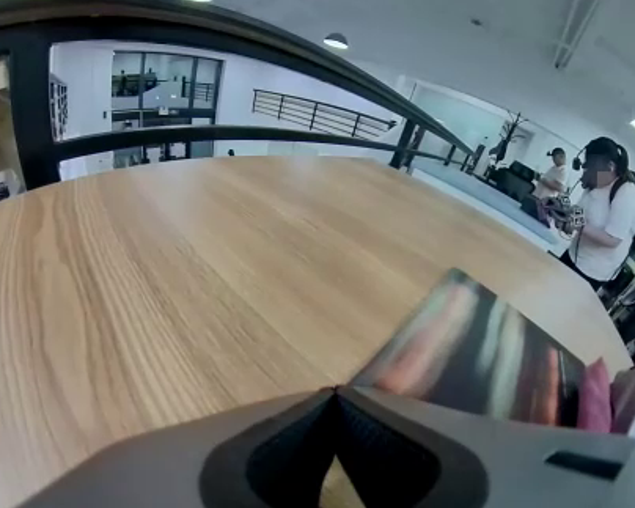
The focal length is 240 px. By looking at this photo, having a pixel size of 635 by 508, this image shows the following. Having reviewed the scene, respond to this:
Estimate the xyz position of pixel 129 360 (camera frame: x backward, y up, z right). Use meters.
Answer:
(-0.094, -0.052, -0.095)

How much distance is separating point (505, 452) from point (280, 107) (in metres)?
6.98

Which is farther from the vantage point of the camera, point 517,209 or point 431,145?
point 431,145

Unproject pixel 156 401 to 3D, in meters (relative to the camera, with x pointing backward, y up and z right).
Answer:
(-0.084, -0.065, -0.074)

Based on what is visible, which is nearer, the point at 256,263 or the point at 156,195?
the point at 256,263

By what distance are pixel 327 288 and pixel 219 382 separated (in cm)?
10.0

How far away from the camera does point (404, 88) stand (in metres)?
4.51

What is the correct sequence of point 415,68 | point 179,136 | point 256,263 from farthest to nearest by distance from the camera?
1. point 415,68
2. point 179,136
3. point 256,263

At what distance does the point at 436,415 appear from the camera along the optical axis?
0.07 metres

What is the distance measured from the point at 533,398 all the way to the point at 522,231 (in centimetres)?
105.0

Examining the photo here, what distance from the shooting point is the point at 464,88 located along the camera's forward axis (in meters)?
3.69

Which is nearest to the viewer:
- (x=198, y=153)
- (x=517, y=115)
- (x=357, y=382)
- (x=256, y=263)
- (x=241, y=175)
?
(x=357, y=382)

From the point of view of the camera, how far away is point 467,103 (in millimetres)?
3863

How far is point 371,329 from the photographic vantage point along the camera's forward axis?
0.15 m

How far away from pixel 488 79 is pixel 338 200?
17.898 ft

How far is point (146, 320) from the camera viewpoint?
11.6 centimetres

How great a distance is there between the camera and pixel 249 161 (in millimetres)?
396

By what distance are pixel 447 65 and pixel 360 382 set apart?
578.8 cm

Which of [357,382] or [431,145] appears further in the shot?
[431,145]

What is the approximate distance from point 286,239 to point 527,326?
26.7cm

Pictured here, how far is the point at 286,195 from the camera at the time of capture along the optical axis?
0.997ft

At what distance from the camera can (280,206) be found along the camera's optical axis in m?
0.27

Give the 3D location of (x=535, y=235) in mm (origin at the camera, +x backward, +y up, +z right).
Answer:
(-804, 97, 945)
